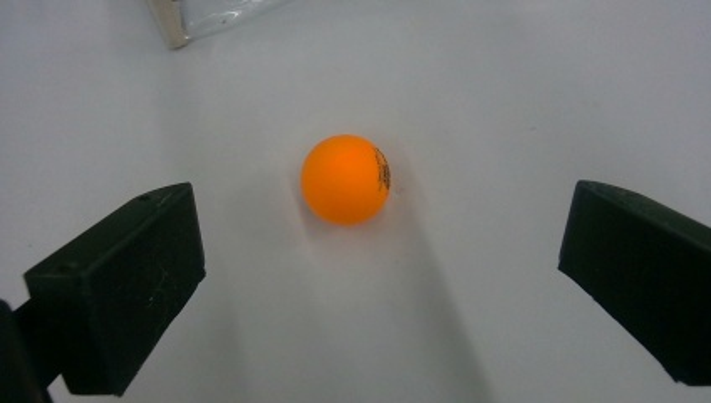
From where the picture was taken, the orange ball is about 14.9 cm away.
The estimated width of the orange ball is 3.7 cm.
